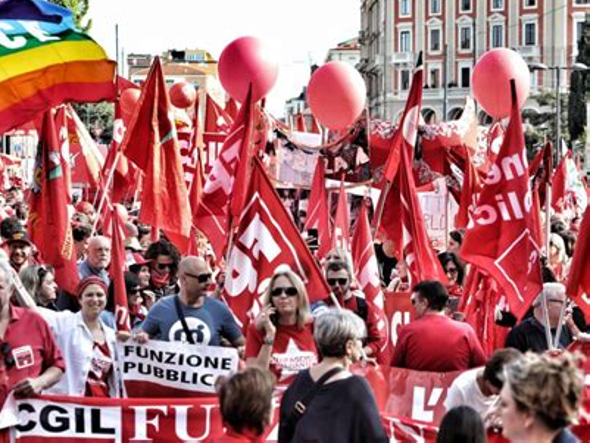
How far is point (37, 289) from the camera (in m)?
8.97
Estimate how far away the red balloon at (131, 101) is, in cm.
1788.3
